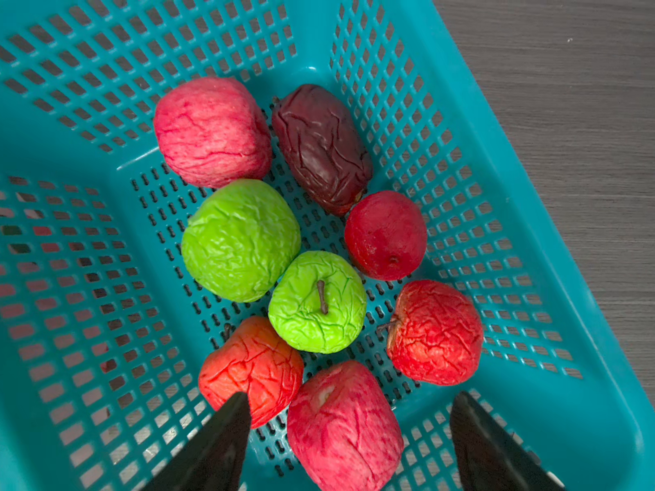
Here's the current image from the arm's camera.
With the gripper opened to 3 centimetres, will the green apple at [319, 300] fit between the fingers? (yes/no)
No
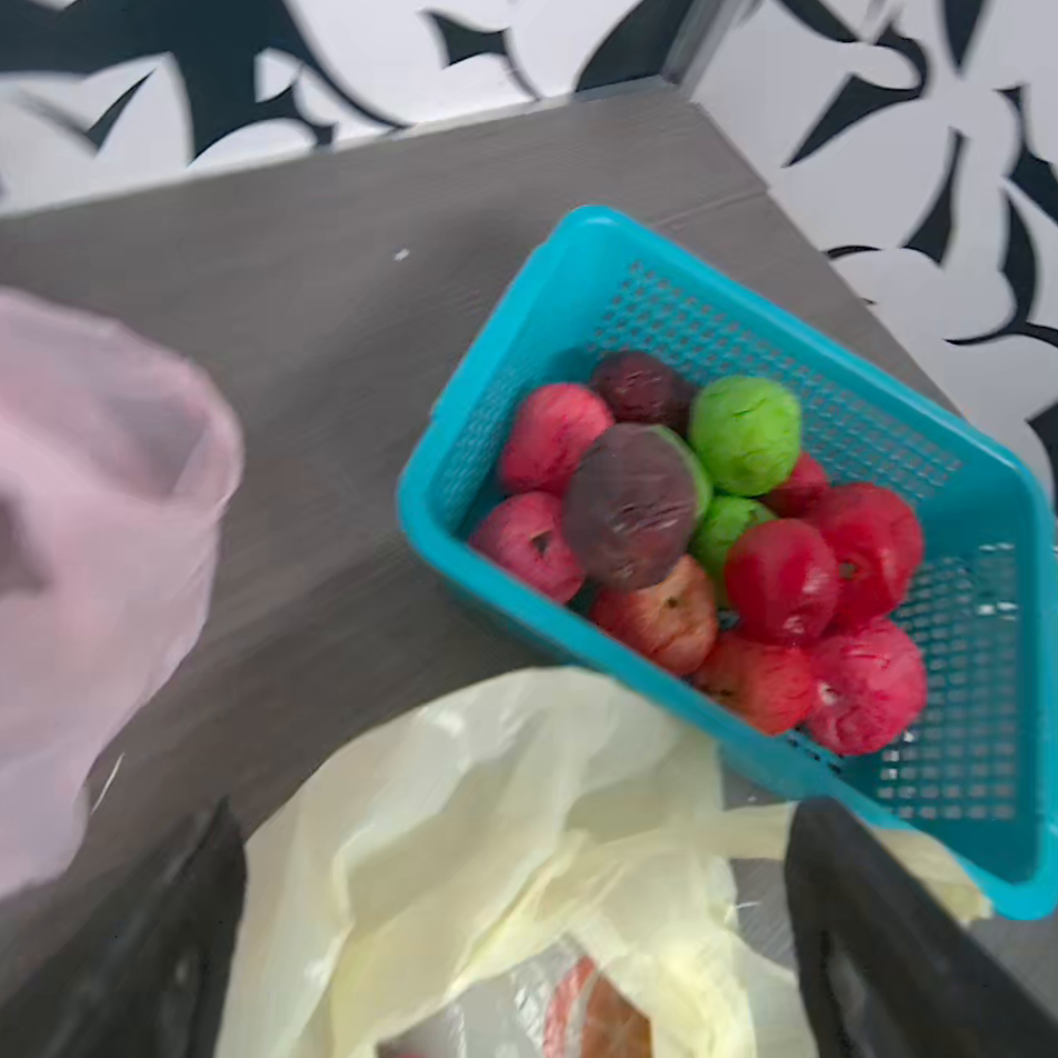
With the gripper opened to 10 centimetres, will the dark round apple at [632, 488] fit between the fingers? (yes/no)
Yes
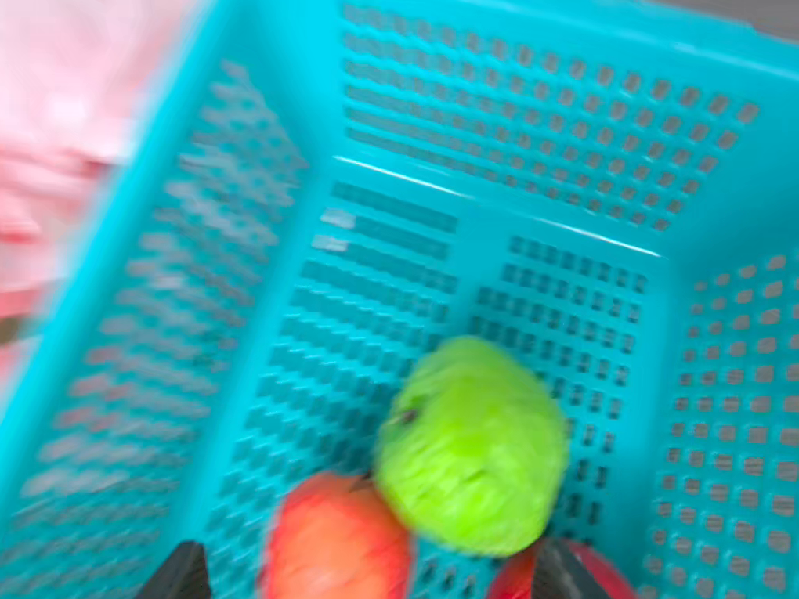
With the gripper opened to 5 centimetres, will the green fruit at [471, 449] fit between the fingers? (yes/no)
No
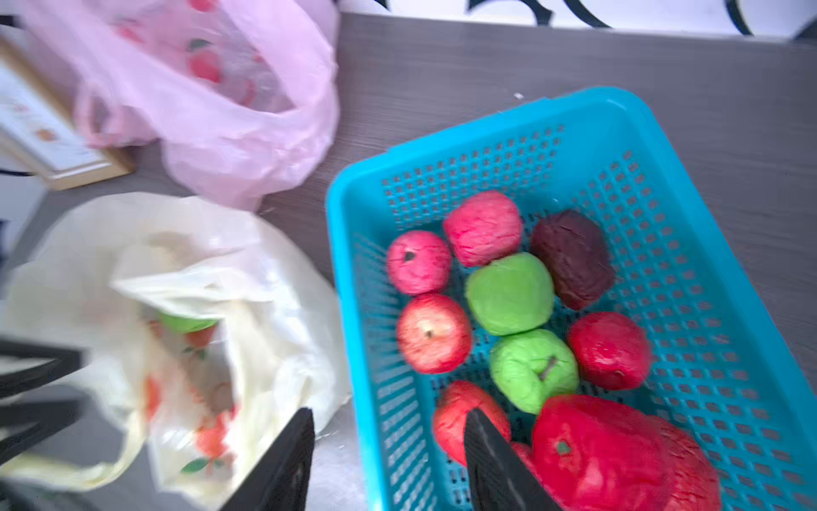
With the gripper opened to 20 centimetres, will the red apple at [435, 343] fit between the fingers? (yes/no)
Yes
